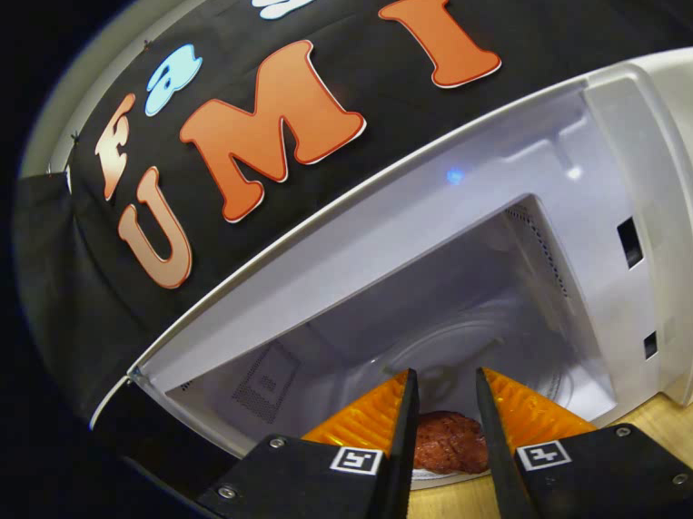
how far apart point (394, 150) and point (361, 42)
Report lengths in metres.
0.264 meters

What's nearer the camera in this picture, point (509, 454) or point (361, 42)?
Point (509, 454)

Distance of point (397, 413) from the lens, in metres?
0.103 meters

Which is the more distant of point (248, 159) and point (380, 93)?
Point (248, 159)

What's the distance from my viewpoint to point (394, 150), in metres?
0.450 meters

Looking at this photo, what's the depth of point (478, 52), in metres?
0.360 meters

